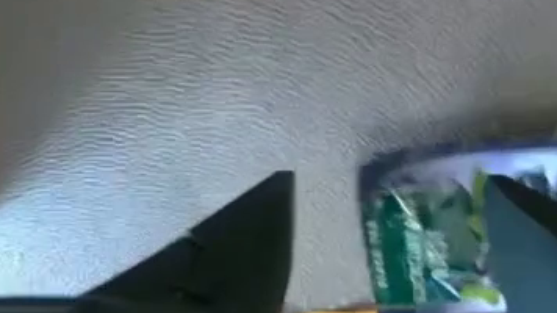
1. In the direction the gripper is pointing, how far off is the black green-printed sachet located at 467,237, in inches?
Approx. 0.5 inches.
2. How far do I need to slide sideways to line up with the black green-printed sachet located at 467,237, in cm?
Close to 1.8 centimeters to the right.
